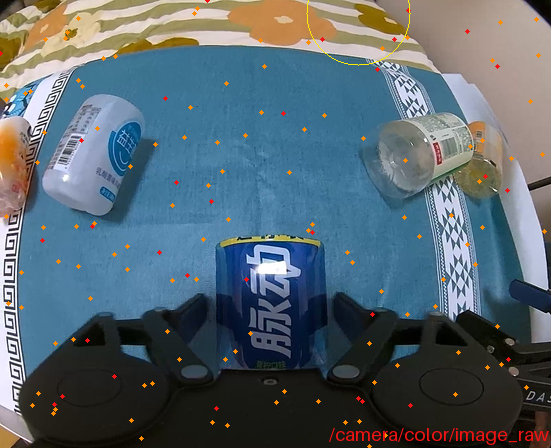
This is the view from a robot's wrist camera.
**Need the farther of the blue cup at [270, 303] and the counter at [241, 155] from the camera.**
the counter

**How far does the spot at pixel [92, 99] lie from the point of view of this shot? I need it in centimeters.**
13.0 cm

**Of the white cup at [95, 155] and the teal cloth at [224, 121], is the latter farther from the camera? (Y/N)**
Y

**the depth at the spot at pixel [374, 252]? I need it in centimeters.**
19.9 cm

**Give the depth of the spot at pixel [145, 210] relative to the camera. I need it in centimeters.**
17.8 cm

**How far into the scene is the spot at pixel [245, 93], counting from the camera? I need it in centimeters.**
21.5 cm

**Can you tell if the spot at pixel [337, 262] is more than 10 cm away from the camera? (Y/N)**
Y

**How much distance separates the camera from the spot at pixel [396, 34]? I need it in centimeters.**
55.3 cm

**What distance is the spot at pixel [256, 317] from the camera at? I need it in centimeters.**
11.3 cm

